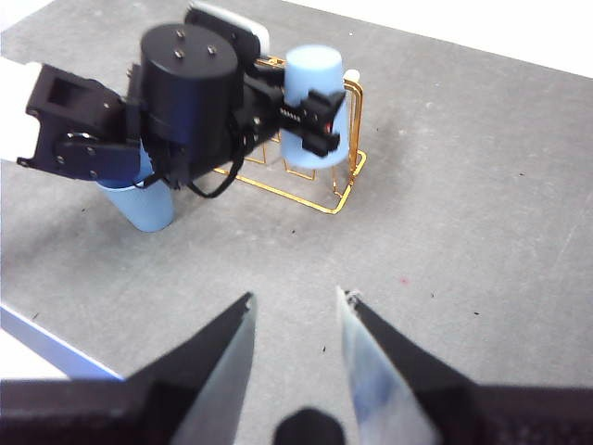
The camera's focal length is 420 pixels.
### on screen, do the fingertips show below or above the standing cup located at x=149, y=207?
Below

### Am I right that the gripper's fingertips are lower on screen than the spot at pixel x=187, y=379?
Nope

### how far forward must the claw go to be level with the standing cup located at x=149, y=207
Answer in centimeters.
38.5 cm

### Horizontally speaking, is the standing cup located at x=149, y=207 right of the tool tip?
Nope

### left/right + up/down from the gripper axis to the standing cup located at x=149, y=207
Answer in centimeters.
Left by 19.1 cm, down by 9.9 cm

